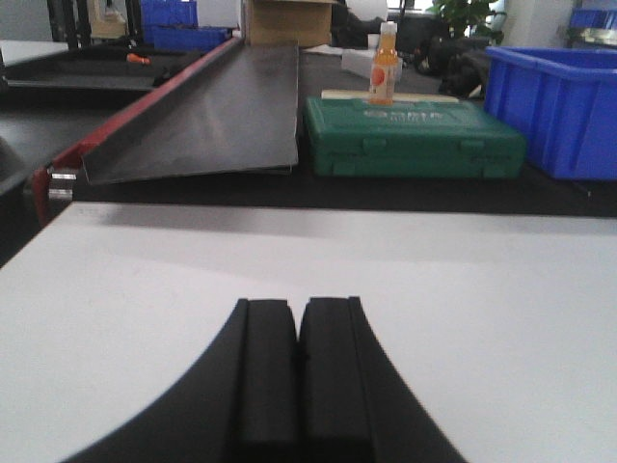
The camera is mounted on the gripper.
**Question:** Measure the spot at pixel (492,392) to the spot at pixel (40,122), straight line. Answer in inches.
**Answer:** 54.0 in

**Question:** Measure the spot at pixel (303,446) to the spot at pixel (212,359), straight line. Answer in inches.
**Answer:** 1.1 in

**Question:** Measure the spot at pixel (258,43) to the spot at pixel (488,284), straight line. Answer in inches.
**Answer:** 86.4 in

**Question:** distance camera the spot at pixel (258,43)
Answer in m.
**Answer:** Around 2.493 m.

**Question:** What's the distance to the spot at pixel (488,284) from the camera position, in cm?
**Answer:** 56.5 cm or so.

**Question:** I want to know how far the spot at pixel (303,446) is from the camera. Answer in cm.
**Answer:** Depth: 7.5 cm.

